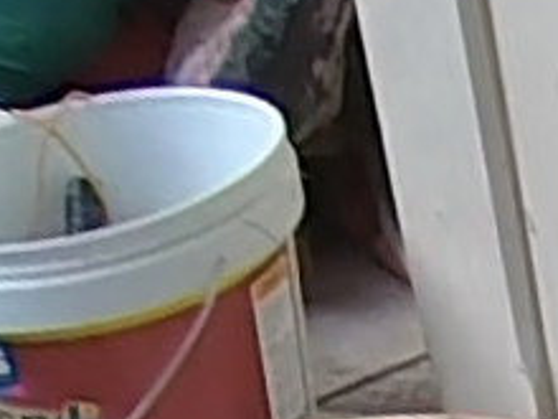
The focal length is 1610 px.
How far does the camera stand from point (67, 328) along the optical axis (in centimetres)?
118.6

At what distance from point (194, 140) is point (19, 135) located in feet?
0.533

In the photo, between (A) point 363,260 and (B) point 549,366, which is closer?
(B) point 549,366

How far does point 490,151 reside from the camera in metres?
1.092

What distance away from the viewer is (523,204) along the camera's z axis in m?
1.092

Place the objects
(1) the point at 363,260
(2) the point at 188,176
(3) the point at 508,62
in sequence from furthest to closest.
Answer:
(1) the point at 363,260
(2) the point at 188,176
(3) the point at 508,62

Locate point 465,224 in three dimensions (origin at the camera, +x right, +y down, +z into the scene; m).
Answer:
(0.136, 0.011, 1.168)

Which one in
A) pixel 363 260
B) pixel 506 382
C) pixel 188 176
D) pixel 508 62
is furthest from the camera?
pixel 363 260

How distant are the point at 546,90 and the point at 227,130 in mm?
424

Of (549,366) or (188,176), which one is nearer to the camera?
(549,366)

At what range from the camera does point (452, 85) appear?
43.02 inches

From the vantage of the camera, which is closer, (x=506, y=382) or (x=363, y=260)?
(x=506, y=382)

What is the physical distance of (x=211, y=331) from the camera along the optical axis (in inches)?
47.95

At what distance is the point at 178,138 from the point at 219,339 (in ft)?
0.858

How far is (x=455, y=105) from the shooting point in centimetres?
109.9

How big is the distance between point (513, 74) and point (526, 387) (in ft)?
0.882

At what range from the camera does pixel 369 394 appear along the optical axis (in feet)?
5.288

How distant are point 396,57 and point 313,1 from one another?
1.281 feet

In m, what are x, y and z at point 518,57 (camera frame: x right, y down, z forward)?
(0.157, -0.100, 1.054)

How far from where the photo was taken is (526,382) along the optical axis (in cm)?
120.4

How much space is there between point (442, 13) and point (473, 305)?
0.257 m

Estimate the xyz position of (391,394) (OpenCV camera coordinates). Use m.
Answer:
(0.111, 0.182, 1.577)

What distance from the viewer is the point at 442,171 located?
1.157 meters
